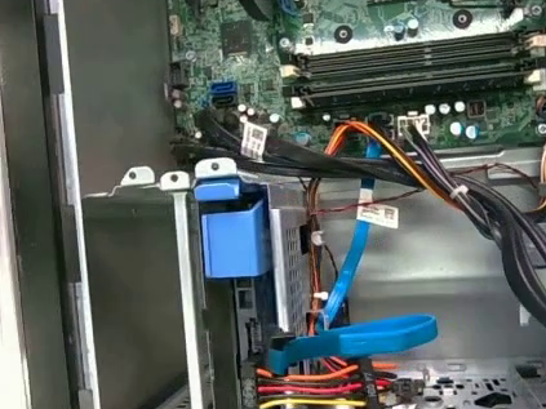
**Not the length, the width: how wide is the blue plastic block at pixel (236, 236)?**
It measures about 3 centimetres.

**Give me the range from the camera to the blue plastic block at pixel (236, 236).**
It's 21 centimetres away.

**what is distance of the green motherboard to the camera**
About 33 centimetres from the camera.

